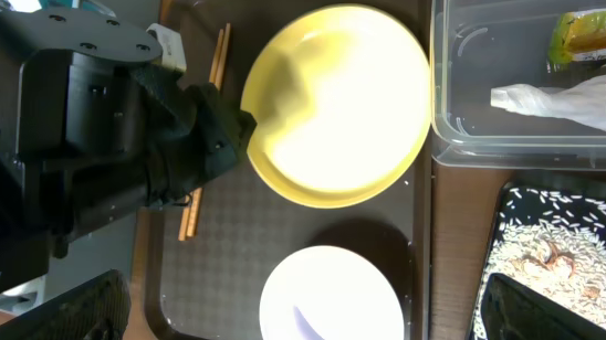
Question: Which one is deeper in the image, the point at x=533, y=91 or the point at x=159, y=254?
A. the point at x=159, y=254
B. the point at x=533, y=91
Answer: A.

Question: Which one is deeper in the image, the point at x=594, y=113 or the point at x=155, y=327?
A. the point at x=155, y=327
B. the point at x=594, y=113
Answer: A.

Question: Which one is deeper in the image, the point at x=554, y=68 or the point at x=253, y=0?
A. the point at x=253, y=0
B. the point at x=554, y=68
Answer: A.

